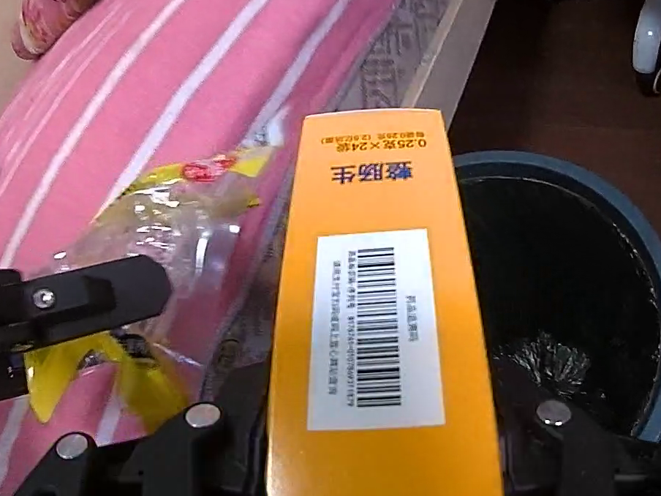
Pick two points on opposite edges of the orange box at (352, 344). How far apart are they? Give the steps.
True size ≈ 4.2 cm
Endpoints: (273, 344), (483, 344)
Size in the image = 483 - 273 = 210 px
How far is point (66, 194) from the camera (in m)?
0.26
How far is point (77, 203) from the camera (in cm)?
26.0
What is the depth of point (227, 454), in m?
0.07
